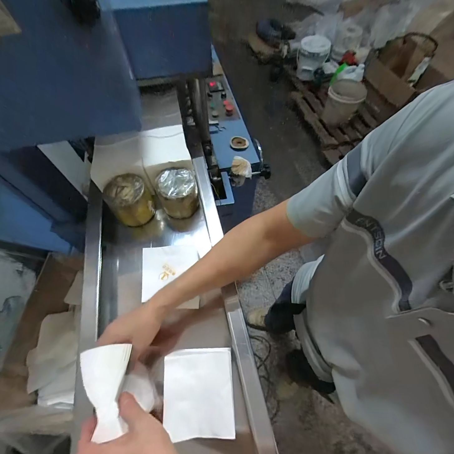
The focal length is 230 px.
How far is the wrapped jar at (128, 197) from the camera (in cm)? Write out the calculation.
Edge pixels: (114, 177), (146, 223)
Actual size ≈ 13.7 cm
Size in the image = sqrt((146 - 114)^2 + (223 - 177)^2) = 56 px
Distance from the camera = focal length * actual size / size in the image = 230 * 13.7 / 56 = 56.3 cm
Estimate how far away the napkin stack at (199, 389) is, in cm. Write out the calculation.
Edge pixels: (199, 348), (199, 438)
Actual size ≈ 15.3 cm
Size in the image = 438 - 348 = 90 px
Distance from the camera = focal length * actual size / size in the image = 230 * 15.3 / 90 = 39.1 cm
